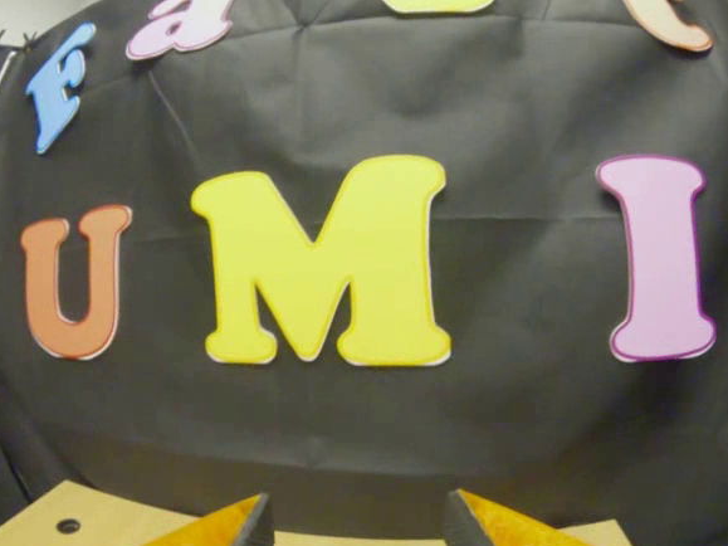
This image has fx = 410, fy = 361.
distance from camera to point <367, 354>:
50.3 centimeters.
d(point <24, 396>, point <301, 97>):
85.5 centimeters.
point <467, 105> compared to point <24, 396>, nearer:
Point <467, 105>.
point <367, 354>–point <580, 321> distance:
27.3 centimeters.
depth to point <580, 321>:
44.1 centimeters.
camera depth of point <423, 258>:
48.6 centimeters.
